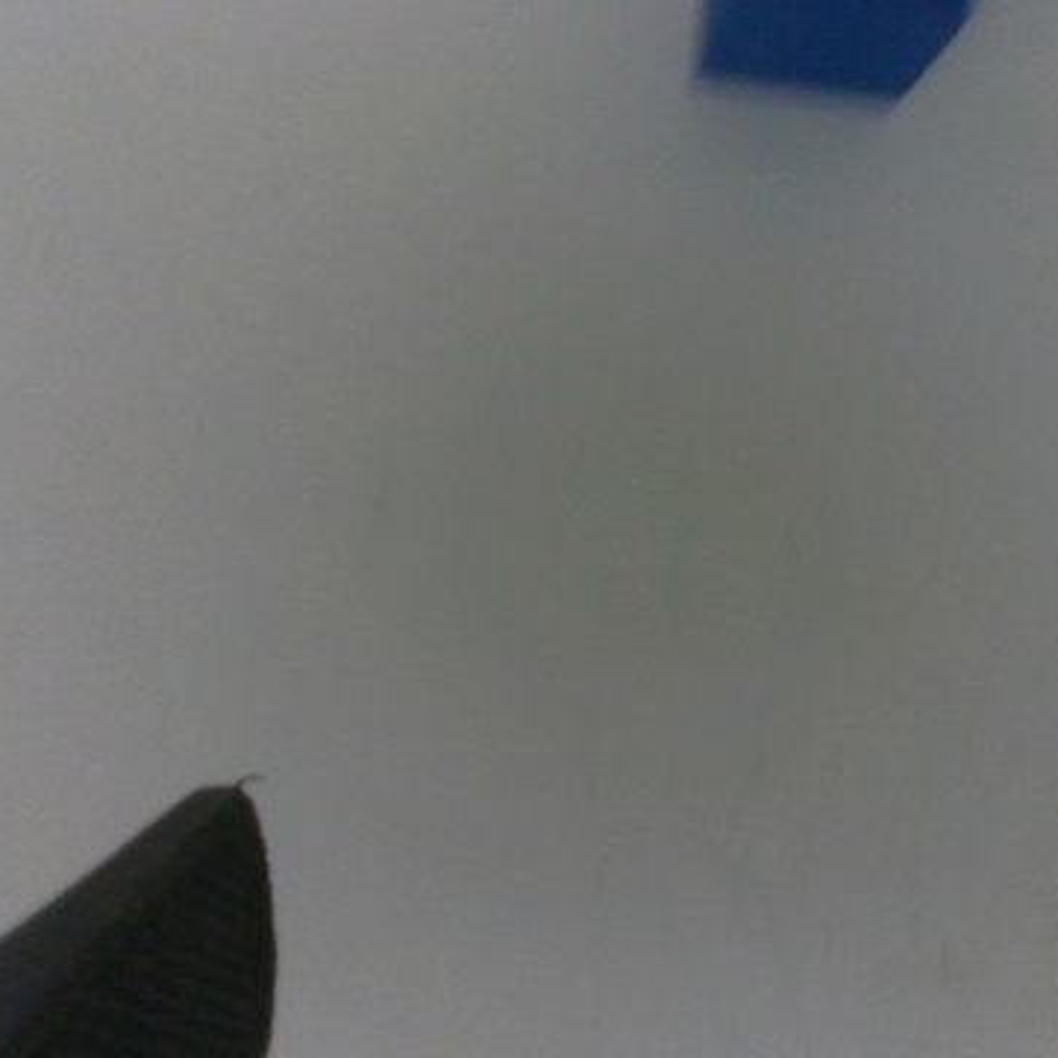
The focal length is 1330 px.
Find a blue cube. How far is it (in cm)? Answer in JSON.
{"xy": [844, 45], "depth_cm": 28.3}
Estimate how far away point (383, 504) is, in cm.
31.0
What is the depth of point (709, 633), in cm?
31.4
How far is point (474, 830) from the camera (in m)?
0.311
